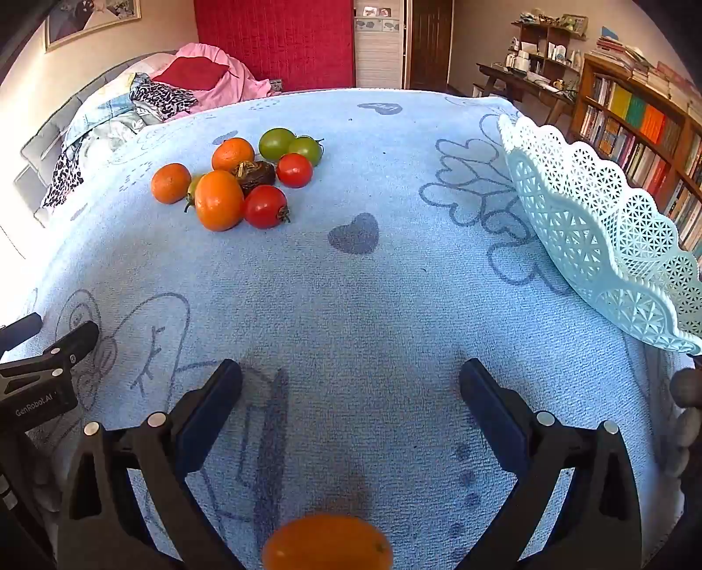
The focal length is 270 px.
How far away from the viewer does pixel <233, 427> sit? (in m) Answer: ~0.098 metres
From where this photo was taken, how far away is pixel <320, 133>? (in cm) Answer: ~26.0 centimetres
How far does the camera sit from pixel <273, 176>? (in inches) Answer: ~7.6 inches
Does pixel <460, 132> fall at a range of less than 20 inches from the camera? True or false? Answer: True
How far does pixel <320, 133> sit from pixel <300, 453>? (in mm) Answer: ~288 millimetres
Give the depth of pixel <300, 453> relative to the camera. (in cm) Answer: ~9.3 centimetres
